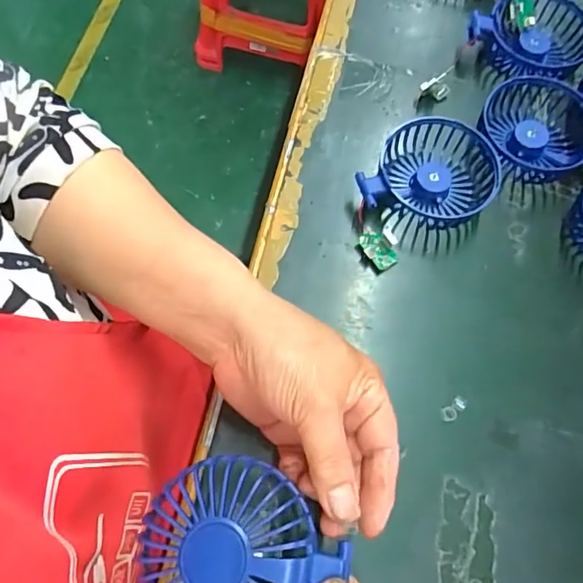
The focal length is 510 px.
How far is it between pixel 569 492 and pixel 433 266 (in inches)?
6.81

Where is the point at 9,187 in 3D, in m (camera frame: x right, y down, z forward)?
(-0.163, -0.060, 0.288)

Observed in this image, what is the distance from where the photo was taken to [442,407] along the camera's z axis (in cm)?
34.9

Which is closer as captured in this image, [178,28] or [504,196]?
[504,196]

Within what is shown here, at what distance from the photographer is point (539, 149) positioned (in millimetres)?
405

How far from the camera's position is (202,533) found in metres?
0.239

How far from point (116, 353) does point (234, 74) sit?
1.130m

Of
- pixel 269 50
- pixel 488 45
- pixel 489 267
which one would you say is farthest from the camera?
pixel 269 50

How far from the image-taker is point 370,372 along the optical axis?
0.281 metres

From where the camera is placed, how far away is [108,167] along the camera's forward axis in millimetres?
304

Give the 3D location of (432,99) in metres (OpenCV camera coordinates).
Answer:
(0.122, -0.167, 0.438)

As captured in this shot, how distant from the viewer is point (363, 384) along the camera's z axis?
0.908 ft

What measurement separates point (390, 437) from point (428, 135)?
9.78 inches

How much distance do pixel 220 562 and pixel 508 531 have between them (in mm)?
190

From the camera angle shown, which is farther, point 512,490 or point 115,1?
point 115,1

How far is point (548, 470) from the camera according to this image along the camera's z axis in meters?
0.336

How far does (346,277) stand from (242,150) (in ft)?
3.042

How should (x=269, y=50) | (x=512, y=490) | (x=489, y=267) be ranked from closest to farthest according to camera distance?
(x=512, y=490) → (x=489, y=267) → (x=269, y=50)

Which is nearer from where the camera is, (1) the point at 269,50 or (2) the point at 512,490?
(2) the point at 512,490

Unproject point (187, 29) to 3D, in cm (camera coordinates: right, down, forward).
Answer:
(-26.6, -67.2, 127.6)

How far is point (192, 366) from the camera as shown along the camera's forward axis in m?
0.428

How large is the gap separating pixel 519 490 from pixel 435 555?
6.8 cm

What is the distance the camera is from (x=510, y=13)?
44.6cm
